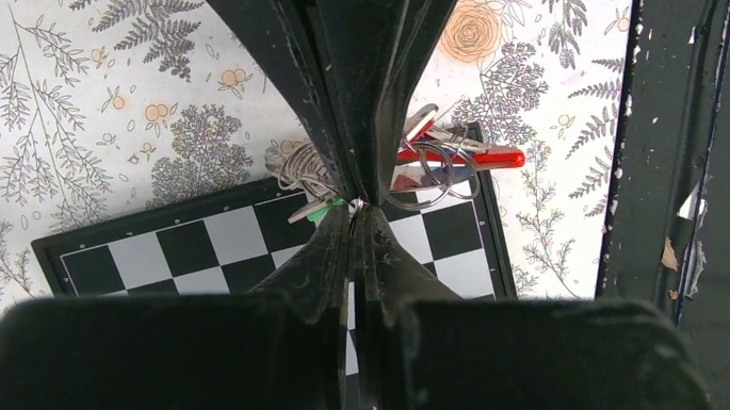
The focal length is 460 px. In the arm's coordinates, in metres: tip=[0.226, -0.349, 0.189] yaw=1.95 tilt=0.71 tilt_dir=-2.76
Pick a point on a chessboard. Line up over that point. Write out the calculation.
Chessboard: at (201, 245)
Where the gripper would land: (362, 146)
Error right in the image ~ -0.110 m
Error up in the image ~ -0.068 m
Image right, in the arm's axes = (cos(yaw), sin(yaw)) = (cos(1.95), sin(1.95)) = (-0.370, 0.929)
Image up, in the arm's axes = (-sin(yaw), cos(yaw)) = (-0.929, -0.370)
Move = error right * image right + error up * image up = -0.110 * (-0.370, 0.929) + (-0.068) * (-0.929, -0.370) = (0.104, -0.077) m
Target = tip + move = (0.226, -0.349) + (0.104, -0.077) = (0.330, -0.426) m
Length of the move = sqrt(0.104**2 + (-0.077)**2) = 0.129 m
Already lined up (within 0.02 m)? 0.129 >= 0.02, so no
